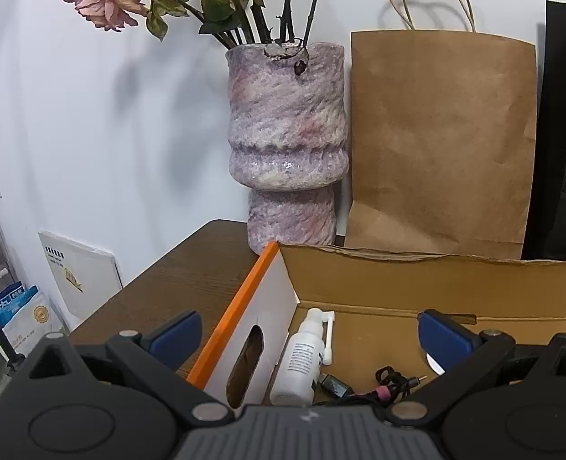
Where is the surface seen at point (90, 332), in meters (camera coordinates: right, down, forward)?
(-0.195, 0.101, 0.292)

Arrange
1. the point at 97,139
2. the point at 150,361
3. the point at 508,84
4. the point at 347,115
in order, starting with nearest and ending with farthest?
the point at 150,361 < the point at 508,84 < the point at 347,115 < the point at 97,139

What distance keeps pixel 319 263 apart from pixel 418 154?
0.511 feet

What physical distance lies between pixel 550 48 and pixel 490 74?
8.7 cm

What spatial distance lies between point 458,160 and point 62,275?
1.10 m

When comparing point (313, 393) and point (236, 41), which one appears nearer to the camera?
point (313, 393)

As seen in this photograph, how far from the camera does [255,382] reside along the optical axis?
0.22 meters

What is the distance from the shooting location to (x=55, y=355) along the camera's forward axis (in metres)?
0.08

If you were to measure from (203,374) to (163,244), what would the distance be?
52.2cm

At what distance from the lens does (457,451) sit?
0.04 metres

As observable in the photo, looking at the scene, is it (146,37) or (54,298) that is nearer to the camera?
(146,37)

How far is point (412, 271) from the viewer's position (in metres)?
0.28

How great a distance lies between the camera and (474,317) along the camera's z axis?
0.28 metres

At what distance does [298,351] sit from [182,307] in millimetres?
152

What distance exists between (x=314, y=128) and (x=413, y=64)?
12.7cm

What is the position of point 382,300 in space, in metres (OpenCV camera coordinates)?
(0.090, 0.064, 0.297)

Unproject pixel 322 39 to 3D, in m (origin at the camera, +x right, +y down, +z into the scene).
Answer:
(0.045, -0.236, 0.373)

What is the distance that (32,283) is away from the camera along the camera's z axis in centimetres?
114.0

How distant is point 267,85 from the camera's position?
297 mm

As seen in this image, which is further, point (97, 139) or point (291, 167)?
point (97, 139)

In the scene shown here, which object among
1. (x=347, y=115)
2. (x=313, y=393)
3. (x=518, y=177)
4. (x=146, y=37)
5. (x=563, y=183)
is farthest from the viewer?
(x=146, y=37)

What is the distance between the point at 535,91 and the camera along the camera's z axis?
25.6 cm

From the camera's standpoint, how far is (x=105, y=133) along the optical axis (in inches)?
23.42
